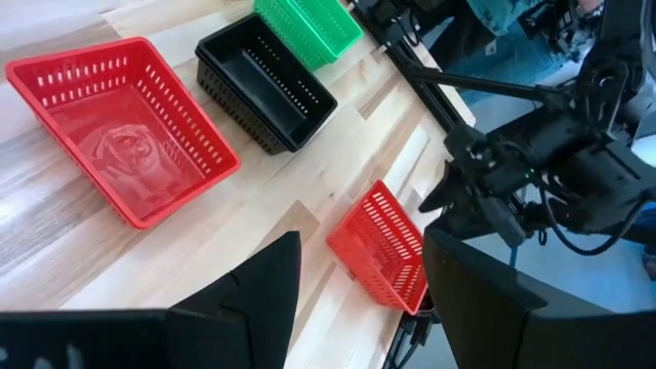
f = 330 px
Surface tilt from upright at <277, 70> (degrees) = 10
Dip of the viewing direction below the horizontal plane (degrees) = 46
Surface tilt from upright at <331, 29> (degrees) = 11
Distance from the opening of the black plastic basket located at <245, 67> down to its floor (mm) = 56
